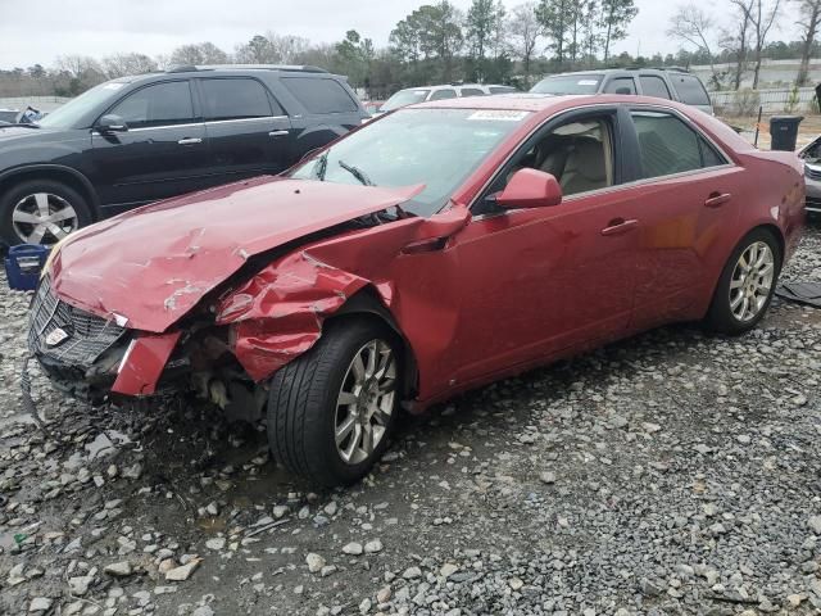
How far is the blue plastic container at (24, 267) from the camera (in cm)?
404.7
